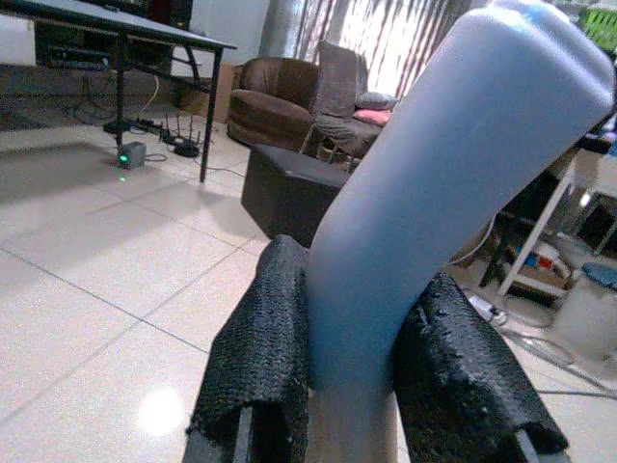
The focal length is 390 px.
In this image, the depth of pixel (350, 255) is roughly 68 millimeters.
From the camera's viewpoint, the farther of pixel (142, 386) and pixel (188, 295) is pixel (188, 295).
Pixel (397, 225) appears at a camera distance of 64 millimeters.
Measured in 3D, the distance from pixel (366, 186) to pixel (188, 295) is 1083 millimeters.
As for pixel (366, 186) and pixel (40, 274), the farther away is pixel (40, 274).
